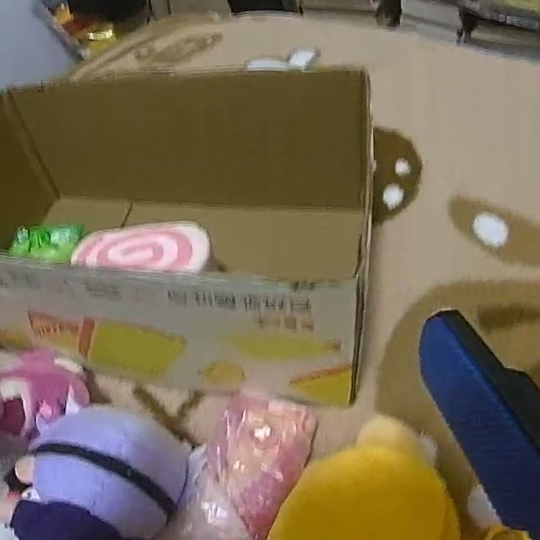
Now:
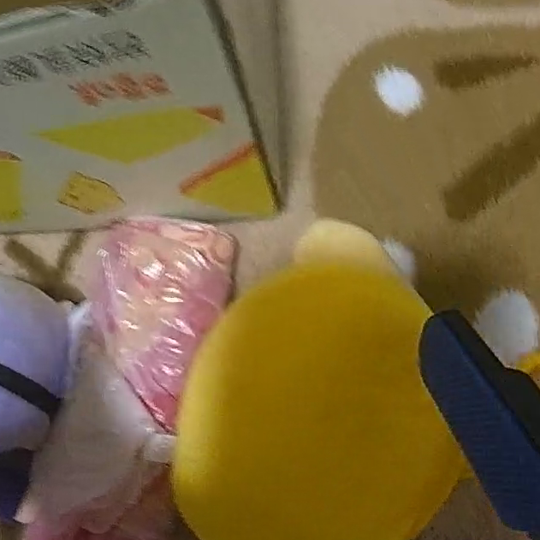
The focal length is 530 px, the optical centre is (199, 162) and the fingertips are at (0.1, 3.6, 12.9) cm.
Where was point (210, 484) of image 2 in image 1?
out of view
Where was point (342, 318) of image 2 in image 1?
[387, 479]
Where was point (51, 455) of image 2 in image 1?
out of view
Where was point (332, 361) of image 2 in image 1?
[377, 504]
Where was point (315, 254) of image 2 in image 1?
[373, 437]
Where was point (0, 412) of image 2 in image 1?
[136, 510]
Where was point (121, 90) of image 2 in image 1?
[284, 324]
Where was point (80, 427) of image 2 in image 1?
[192, 528]
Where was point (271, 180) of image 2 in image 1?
[353, 385]
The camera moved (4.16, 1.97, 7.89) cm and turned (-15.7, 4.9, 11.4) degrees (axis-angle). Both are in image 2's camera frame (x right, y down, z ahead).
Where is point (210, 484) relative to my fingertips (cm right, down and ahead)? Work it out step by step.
Same point in image 1: out of view, so can't triangulate
Estimated depth: about 11.3 cm
Right of the camera: about 0.3 cm
Down from the camera: about 8.0 cm
Offset = (right, down, depth) - fingertips = (0.3, 8.0, 11.3) - (0.1, 3.6, 12.9) = (0.2, 4.4, -1.6) cm
Is that point where the fingertips would close? no
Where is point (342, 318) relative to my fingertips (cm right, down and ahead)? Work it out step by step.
Same point in image 1: (387, 479)
Lens distortion: too large to triangulate
Estimated depth: about 12.7 cm
Right of the camera: about 3.6 cm
Down from the camera: about 4.0 cm
Offset = (right, down, depth) - fingertips = (3.6, 4.0, 12.7) - (0.1, 3.6, 12.9) = (3.5, 0.4, -0.2) cm
Is that point where the fingertips would close? maybe
